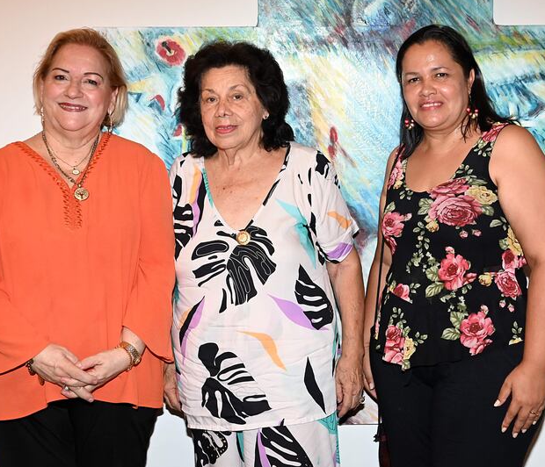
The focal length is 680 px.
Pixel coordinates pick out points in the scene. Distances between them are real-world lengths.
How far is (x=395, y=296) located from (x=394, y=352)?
0.16 metres

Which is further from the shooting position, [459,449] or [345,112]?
[345,112]

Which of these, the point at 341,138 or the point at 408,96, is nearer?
the point at 408,96

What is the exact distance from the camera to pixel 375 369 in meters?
2.02

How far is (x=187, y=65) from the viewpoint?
2204 mm

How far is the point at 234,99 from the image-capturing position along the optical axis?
2101mm

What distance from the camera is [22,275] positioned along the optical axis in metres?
1.86

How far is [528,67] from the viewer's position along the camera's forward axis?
2.47 m

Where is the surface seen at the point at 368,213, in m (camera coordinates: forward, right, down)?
(2.53, 0.36, -0.07)

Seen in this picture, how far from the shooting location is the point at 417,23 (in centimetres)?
246

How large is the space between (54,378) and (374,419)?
1.25 metres

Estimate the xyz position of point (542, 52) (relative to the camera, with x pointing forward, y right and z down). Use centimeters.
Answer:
(247, 97, -65)

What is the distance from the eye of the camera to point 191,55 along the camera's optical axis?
2446 millimetres

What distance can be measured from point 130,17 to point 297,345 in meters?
1.33

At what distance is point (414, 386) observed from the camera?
194 centimetres

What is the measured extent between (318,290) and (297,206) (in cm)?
26

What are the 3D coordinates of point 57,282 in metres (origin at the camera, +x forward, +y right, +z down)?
(1.87, -0.59, 0.13)

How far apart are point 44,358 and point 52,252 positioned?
0.29 m

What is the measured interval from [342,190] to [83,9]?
1.14 metres

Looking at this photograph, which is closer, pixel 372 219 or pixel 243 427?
pixel 243 427

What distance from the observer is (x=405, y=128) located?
217 cm
